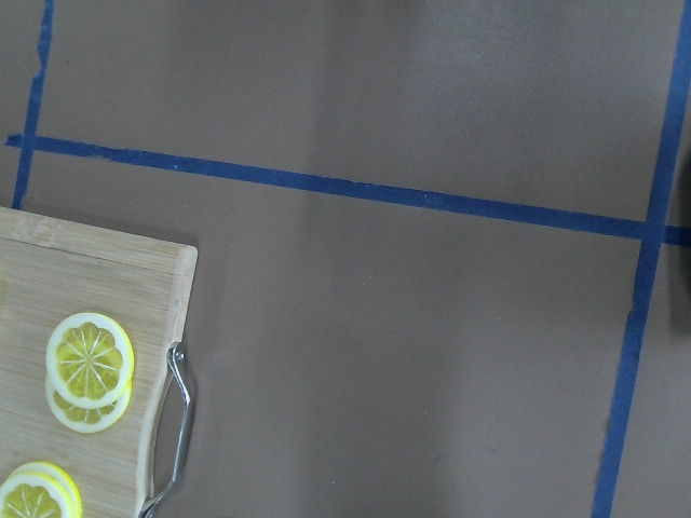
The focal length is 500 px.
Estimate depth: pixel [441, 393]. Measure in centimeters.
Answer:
29.5
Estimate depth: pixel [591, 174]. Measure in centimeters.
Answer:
28.1
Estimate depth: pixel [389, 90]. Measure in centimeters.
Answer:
30.2
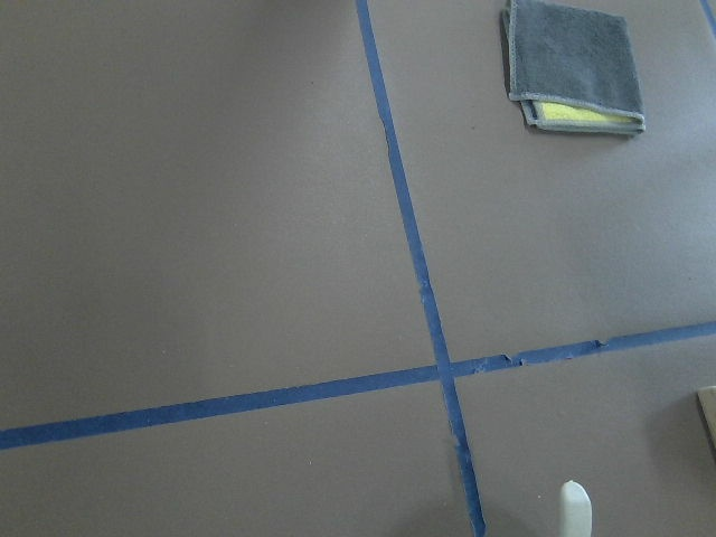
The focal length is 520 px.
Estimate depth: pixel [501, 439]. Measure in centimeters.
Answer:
34.1
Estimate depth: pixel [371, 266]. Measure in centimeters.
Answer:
35.4
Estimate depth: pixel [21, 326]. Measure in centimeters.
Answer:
28.6
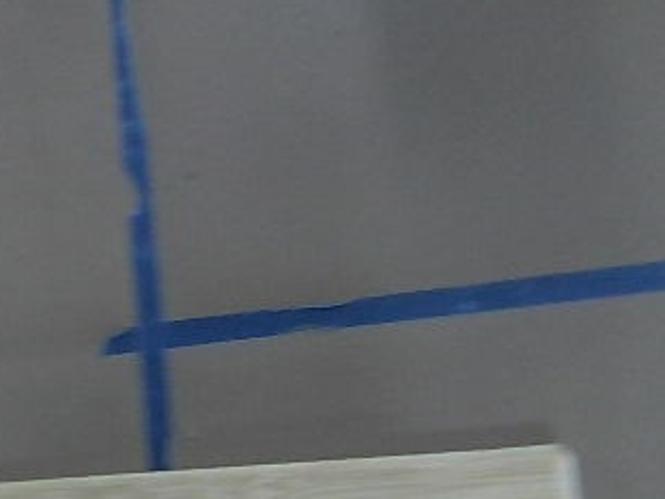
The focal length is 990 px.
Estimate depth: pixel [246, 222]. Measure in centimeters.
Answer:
36.6
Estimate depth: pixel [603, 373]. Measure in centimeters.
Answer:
36.1
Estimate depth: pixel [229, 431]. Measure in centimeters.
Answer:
36.4
